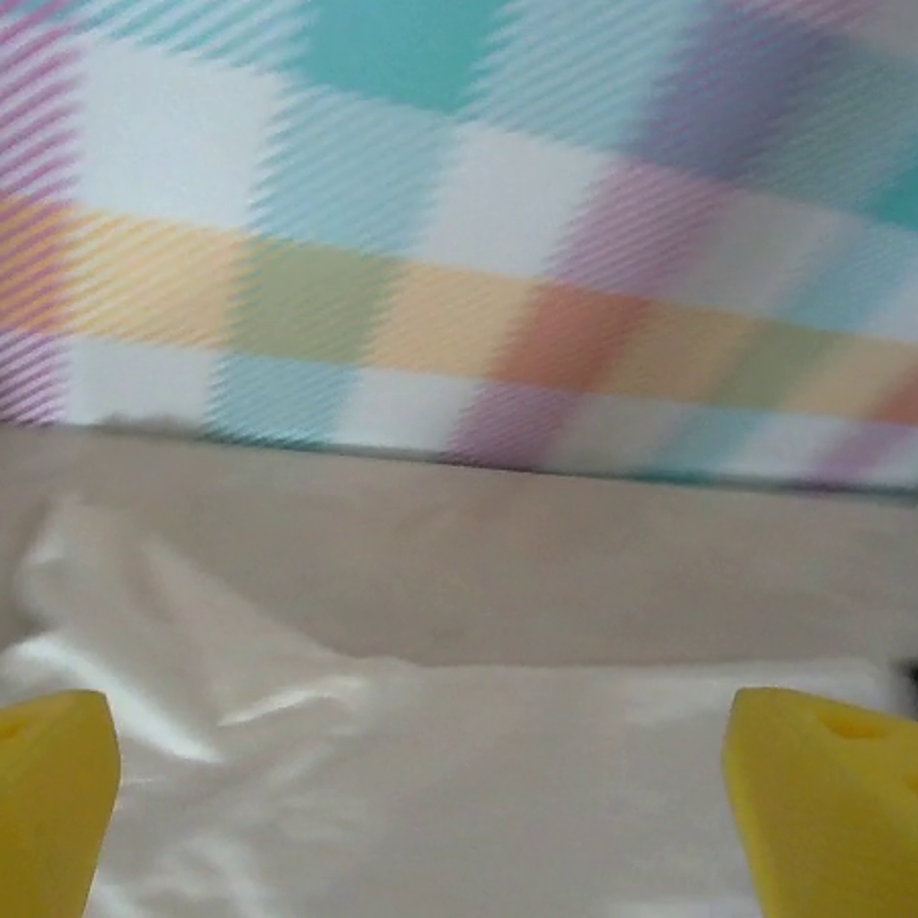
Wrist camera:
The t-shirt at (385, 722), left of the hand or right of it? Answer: left
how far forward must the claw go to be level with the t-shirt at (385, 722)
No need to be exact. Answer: 26 centimeters
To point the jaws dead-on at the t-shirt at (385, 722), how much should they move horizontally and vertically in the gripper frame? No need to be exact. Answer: left: 2 centimeters, then down: 27 centimeters
